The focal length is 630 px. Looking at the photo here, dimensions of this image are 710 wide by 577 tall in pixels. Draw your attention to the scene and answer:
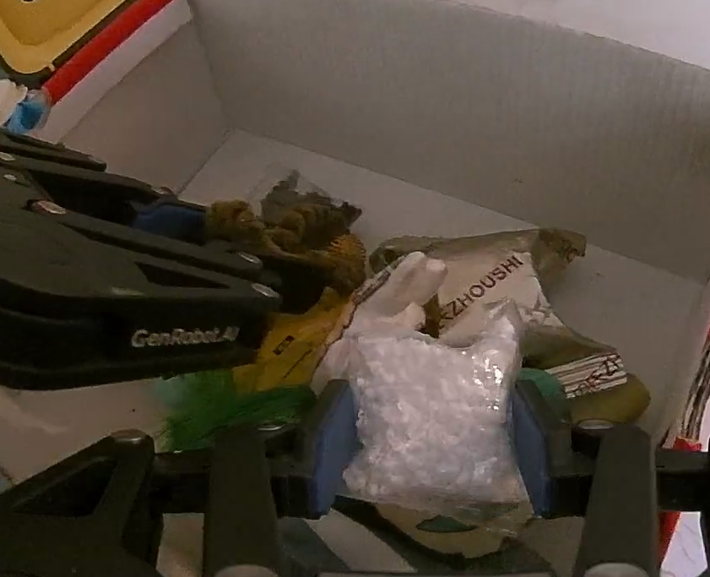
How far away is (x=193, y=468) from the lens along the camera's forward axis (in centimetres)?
9.2

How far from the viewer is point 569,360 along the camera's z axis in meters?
0.22

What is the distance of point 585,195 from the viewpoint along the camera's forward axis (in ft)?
0.82

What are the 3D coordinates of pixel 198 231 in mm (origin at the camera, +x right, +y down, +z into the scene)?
(-49, -17, 194)

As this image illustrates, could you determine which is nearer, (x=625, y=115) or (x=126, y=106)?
(x=625, y=115)

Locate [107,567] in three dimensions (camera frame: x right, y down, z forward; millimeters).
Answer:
(-27, 30, 59)

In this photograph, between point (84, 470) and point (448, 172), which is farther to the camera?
point (448, 172)

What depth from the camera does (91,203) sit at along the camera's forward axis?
19.0 centimetres

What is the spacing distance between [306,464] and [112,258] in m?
0.06

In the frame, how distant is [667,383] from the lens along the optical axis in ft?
0.74

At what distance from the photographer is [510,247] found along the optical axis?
0.23 metres

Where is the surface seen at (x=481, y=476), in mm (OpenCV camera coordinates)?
(26, 40, 128)

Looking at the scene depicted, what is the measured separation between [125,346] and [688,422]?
12.3 cm

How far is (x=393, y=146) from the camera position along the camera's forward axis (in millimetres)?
297

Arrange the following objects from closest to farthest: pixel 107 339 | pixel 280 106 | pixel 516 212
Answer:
pixel 107 339
pixel 516 212
pixel 280 106

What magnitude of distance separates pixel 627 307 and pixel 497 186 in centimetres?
8.0

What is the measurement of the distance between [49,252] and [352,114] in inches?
8.14

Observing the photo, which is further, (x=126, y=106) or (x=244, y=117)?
(x=244, y=117)

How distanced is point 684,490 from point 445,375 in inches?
2.46

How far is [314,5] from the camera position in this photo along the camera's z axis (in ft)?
0.83

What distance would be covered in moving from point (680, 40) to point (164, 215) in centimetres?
33.1

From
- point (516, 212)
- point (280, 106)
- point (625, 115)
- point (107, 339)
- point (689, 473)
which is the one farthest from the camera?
point (280, 106)

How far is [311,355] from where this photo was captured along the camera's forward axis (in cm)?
23.5
